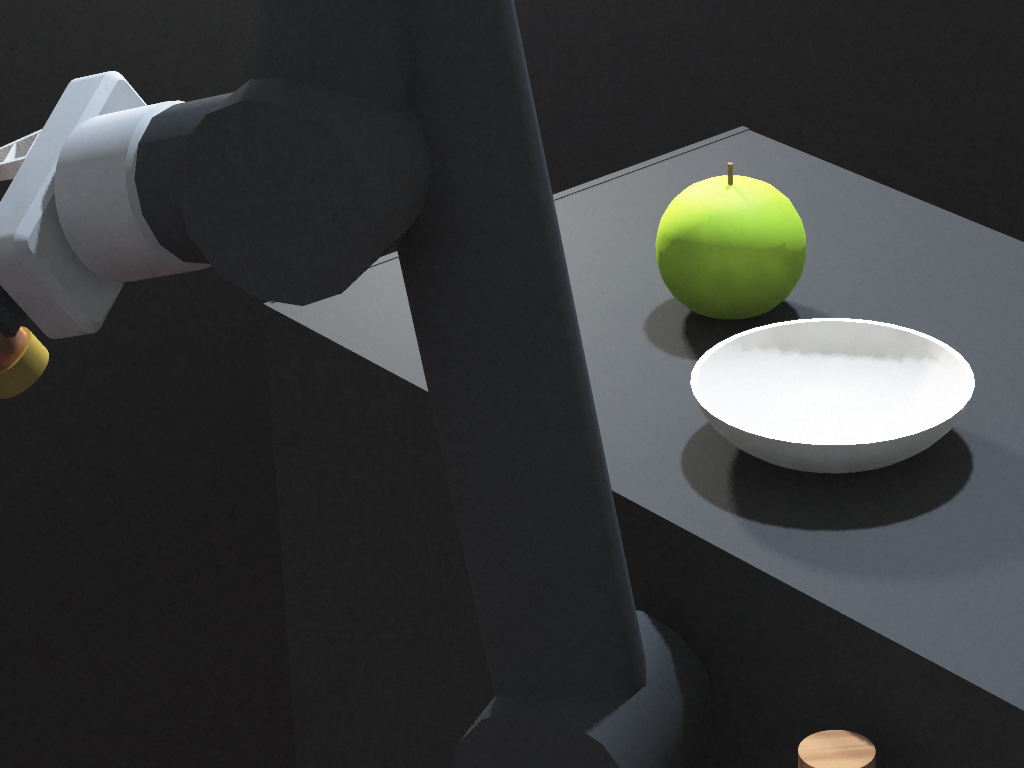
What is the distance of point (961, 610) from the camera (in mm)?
1395

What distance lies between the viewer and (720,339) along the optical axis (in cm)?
161.9

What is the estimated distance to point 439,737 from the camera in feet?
5.472

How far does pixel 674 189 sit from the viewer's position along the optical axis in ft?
5.820

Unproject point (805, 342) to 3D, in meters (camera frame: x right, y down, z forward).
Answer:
(0.130, -0.018, 1.564)

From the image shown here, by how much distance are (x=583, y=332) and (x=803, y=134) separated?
580mm

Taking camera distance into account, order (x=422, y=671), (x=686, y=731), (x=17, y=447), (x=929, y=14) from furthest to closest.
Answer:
1. (x=929, y=14)
2. (x=17, y=447)
3. (x=422, y=671)
4. (x=686, y=731)

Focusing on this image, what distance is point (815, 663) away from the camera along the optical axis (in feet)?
4.658

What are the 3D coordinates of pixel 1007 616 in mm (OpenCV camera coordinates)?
(195, 91, 1390)

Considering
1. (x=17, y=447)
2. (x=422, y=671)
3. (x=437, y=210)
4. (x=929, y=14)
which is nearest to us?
(x=437, y=210)

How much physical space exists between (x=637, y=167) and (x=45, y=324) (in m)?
0.479

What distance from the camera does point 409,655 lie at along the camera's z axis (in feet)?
5.466

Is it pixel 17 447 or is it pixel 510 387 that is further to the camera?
pixel 17 447

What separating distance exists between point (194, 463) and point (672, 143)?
1.199 feet

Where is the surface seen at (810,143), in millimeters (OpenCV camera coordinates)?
(184, -148, 2183)

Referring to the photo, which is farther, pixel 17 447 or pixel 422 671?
pixel 17 447

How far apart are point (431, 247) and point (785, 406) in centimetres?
26.3

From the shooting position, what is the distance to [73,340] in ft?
6.105

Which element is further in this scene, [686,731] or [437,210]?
[686,731]

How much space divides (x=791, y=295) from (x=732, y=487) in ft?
0.626

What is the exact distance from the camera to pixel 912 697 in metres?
1.378

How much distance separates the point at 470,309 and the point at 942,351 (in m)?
0.277

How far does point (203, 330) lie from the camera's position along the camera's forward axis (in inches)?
75.45
